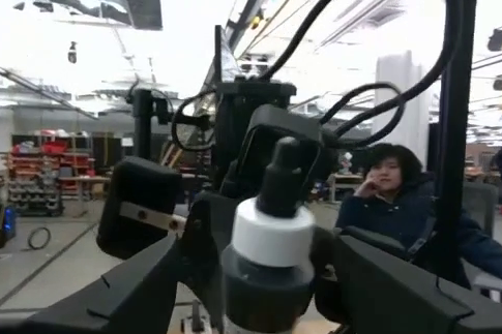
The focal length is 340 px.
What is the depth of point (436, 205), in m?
0.565
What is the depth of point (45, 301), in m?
2.621
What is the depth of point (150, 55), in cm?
452.8
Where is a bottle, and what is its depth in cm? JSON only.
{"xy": [265, 264], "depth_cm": 11.0}
